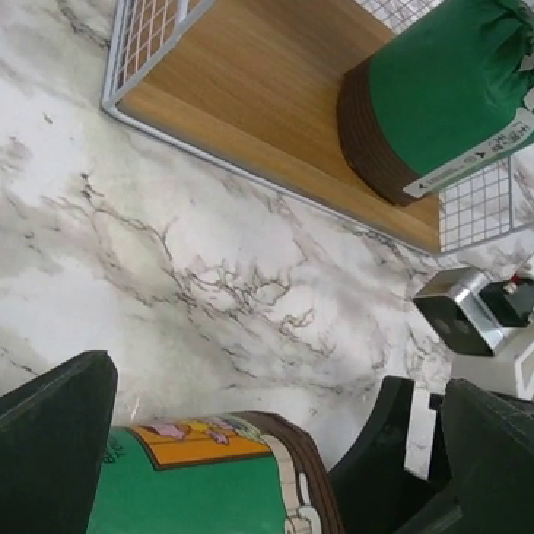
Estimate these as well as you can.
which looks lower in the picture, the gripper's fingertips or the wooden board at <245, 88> the gripper's fingertips
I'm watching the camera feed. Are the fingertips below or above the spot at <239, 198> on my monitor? below
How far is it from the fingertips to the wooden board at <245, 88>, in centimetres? 28.1 centimetres
